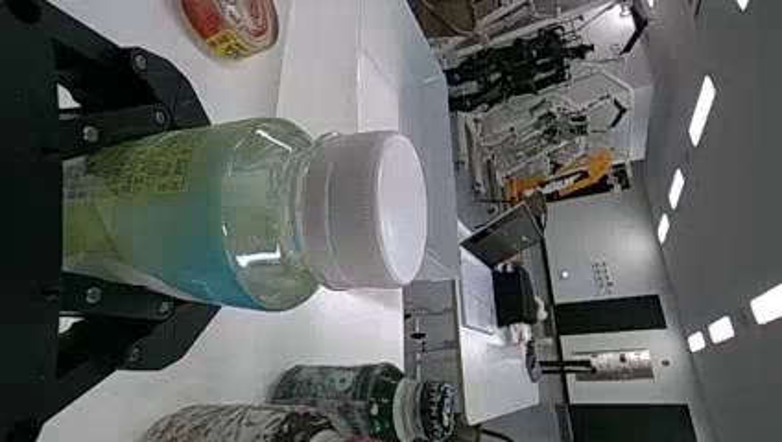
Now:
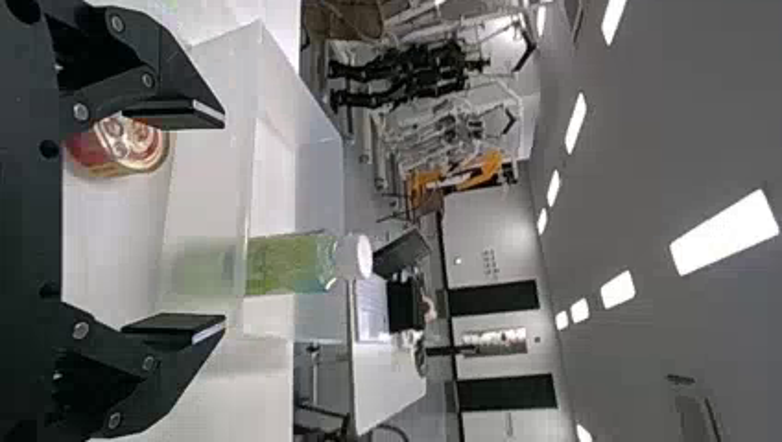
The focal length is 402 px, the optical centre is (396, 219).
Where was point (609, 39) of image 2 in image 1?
[743, 3]
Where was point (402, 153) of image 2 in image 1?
[499, 159]
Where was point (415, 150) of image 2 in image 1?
[513, 152]
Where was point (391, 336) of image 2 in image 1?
[499, 330]
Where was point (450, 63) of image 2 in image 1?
[548, 53]
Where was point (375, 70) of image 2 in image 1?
[469, 71]
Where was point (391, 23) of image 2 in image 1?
[483, 23]
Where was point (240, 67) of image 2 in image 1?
out of view
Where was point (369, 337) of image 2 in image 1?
[477, 325]
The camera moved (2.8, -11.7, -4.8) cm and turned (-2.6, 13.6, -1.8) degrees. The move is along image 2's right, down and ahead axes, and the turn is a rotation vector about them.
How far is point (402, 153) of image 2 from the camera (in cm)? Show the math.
Same point in image 1: (499, 159)
Lens distortion: small
With the camera's turn undone = (499, 159) rotated by (2.6, -13.6, 1.8) degrees = (404, 144)
Shift in y = 144 − 153 = -9 px, too small to triangulate
Depth ≈ 551.9 cm
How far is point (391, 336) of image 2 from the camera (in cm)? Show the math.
Same point in image 1: (499, 330)
Lens distortion: small
With the camera's turn undone = (499, 330) rotated by (2.6, -13.6, 1.8) degrees = (398, 309)
Shift in y = 309 − 336 = -27 px
Pixels from centre = 309 − 219 = 90 px
Depth = (focal length × move down − pixels from centre × move ahead) / shift = (402 × (-11.7) − 90 × (-4.8)) / (-27) = (-4703.4 − (-432)) / (-27) = -4271.4 / (-27) = 158.2 cm
